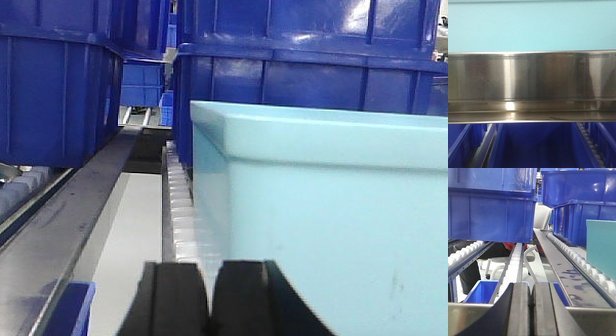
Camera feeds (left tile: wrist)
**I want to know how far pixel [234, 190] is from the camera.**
Maybe 24.1 cm.

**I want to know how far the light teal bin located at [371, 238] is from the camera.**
Maybe 25.2 cm.

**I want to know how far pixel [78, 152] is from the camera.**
Maybe 64.4 cm.

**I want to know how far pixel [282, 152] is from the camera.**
Maybe 22.7 cm.

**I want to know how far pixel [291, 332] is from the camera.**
Maybe 8.8 cm.

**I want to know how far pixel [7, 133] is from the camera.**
Maybe 61.5 cm.

